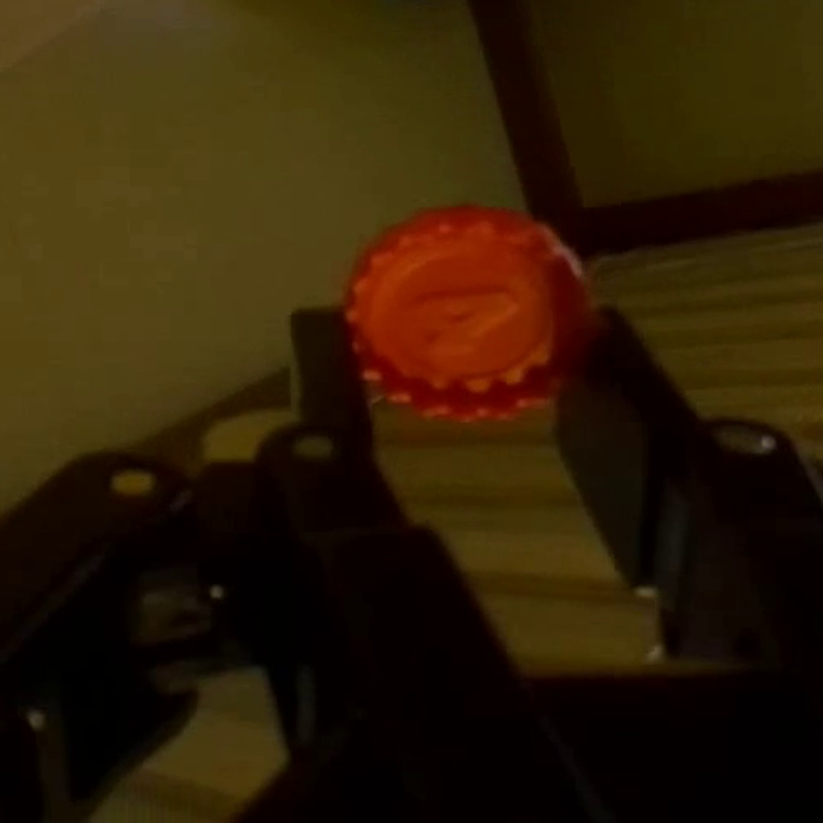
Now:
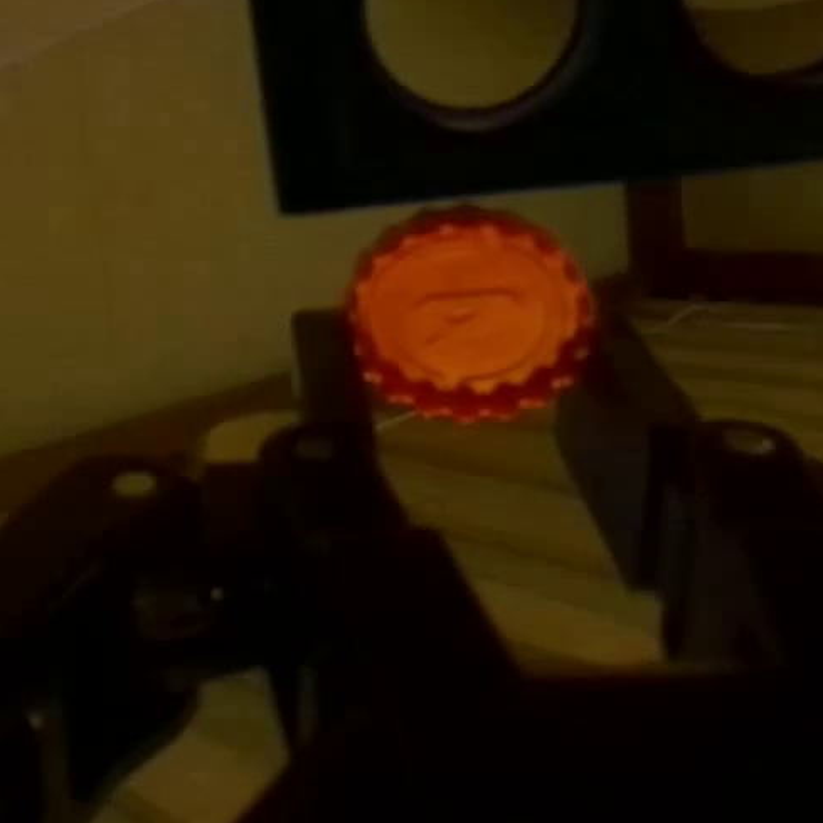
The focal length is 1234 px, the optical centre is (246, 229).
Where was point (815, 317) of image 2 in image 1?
[716, 246]
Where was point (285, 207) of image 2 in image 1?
out of view
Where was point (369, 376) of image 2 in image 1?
on the gripper
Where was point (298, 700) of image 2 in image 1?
on the gripper
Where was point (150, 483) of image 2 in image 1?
on the gripper
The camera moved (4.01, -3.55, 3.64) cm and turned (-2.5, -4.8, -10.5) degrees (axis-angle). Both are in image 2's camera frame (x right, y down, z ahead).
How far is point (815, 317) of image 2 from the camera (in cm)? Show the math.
Same point in image 1: (716, 246)
Lens distortion: small
With the camera's turn undone = (716, 246) rotated by (2.5, 4.8, 10.5) degrees = (831, 290)
Shift in y = 290 - 317 = -27 px
Pixels from centre = 290 - 229 = 61 px
Depth = (focal length · move down - pixels from centre · move ahead) / shift = (1234 · (-3.55) - 61 · 3.64) / (-27) = (-4380.7 - 222.04) / (-27) = -4602.74 / (-27) = 170.5 cm
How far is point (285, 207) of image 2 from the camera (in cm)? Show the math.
Same point in image 1: out of view, so can't triangulate
Depth ≈ 14.5 cm
